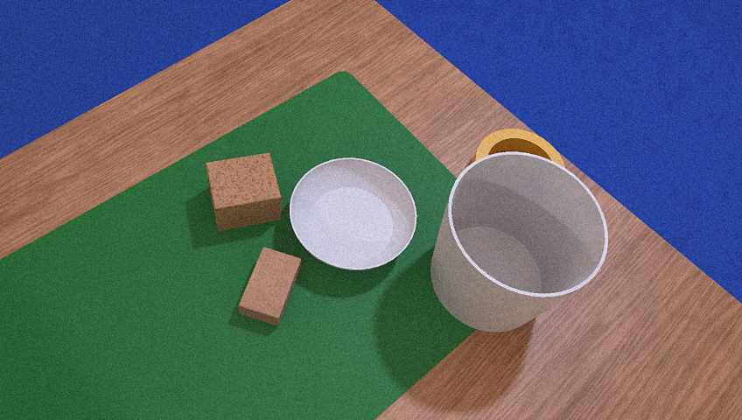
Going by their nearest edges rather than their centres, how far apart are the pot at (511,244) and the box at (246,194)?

approximately 15.2 cm

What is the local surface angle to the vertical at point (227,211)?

approximately 1 degree

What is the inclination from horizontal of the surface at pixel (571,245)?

approximately 84 degrees

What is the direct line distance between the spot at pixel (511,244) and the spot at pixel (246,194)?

approximately 27.6 cm

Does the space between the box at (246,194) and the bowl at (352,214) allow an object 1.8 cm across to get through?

nope

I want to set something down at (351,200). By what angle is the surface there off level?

approximately 0 degrees

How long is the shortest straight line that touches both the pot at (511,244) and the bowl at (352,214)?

approximately 2.3 cm

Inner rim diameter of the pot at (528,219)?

approximately 13.5 cm

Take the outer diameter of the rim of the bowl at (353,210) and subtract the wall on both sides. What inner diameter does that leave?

approximately 12.2 cm

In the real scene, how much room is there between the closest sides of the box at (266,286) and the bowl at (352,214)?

approximately 0.9 cm

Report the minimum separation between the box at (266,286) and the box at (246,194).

approximately 3.5 cm

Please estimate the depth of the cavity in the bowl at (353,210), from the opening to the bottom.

approximately 2.6 cm

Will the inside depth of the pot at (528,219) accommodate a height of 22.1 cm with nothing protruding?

nope

